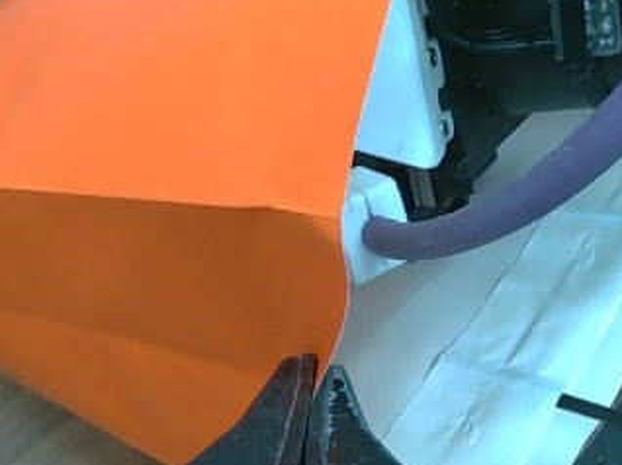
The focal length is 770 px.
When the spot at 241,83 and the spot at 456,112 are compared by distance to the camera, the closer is the spot at 241,83.
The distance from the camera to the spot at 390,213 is 0.165 metres.
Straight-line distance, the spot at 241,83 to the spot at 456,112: 0.078 metres.
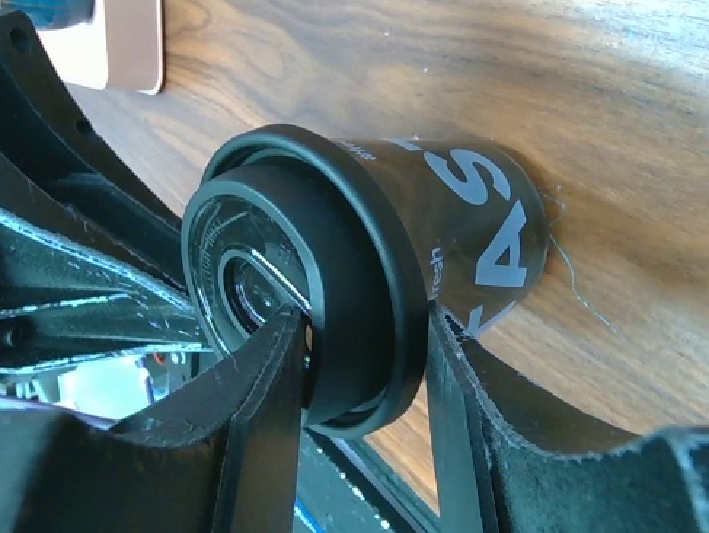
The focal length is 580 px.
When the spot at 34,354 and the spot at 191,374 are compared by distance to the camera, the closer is the spot at 34,354.
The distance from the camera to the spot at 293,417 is 0.112 metres.
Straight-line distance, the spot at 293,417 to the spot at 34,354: 0.121 metres.
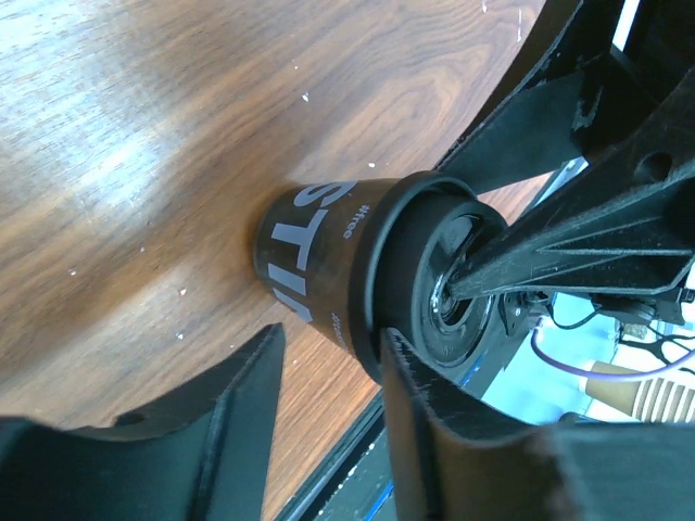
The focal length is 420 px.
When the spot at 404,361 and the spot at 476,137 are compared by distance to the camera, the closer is the spot at 404,361.
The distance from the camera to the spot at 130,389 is 0.191 metres.
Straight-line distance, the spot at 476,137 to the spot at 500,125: 0.010 metres.
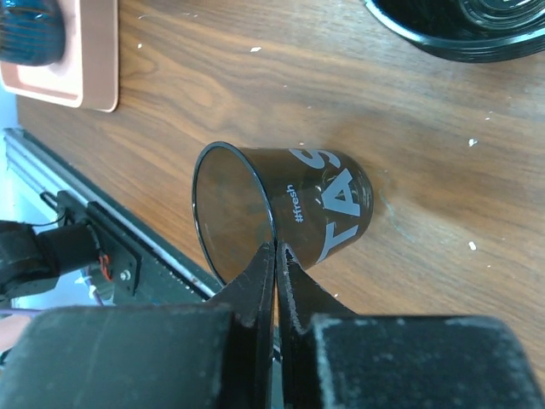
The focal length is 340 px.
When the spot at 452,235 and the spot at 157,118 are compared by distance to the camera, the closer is the spot at 452,235.
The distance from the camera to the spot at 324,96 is 0.243 metres.
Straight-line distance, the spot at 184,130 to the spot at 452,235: 0.257 metres.
